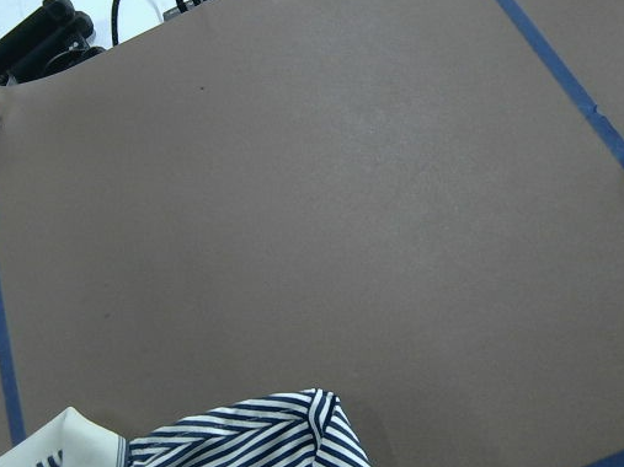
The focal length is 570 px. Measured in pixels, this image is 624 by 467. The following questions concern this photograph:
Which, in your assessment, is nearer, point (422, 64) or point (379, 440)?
point (379, 440)

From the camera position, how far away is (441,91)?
1.241ft

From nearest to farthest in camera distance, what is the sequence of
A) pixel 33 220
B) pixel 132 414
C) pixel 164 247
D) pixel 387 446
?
pixel 387 446
pixel 132 414
pixel 164 247
pixel 33 220

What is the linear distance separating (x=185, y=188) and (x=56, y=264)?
0.102 m

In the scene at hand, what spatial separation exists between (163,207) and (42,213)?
93mm

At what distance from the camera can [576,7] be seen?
38.4cm

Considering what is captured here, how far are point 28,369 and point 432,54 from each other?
0.336 meters

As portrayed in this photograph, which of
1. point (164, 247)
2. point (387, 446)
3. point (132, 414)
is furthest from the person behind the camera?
point (164, 247)

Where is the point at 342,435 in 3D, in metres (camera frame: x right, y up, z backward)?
(0.016, -0.104, -0.293)

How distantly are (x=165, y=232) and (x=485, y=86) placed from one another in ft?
0.752

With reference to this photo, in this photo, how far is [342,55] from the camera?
1.325 feet

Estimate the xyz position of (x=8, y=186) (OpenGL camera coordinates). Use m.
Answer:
(-0.226, 0.035, -0.413)

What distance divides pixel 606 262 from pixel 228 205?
0.225m

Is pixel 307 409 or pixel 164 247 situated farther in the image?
pixel 164 247

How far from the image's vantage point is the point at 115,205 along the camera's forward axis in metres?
0.390

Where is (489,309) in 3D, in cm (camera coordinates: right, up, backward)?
(9.8, -4.2, -31.9)

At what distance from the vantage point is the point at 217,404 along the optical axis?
32.6cm

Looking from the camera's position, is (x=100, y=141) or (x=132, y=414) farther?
(x=100, y=141)

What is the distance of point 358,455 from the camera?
291 millimetres

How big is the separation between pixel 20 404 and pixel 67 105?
22.5 centimetres

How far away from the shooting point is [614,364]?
29.7 centimetres

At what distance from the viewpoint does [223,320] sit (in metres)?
0.344

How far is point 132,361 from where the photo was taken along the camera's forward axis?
1.129 feet
